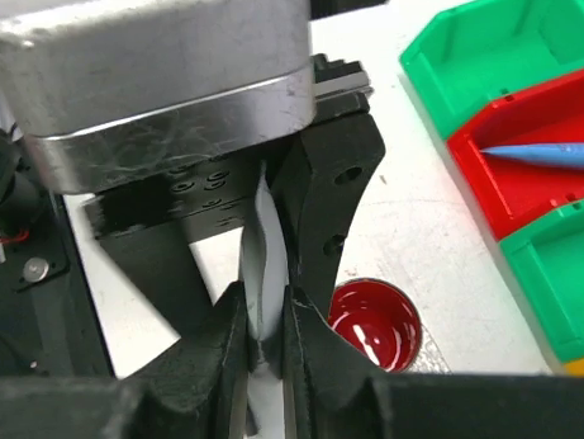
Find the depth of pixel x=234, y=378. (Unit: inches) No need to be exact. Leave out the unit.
3

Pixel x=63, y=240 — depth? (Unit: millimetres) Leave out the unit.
566

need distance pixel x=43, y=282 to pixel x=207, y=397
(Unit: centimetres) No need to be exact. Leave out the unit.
56

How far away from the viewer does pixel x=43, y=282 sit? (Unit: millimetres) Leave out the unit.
554

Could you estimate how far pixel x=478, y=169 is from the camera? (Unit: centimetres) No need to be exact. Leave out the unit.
50

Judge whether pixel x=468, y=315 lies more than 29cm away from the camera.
yes

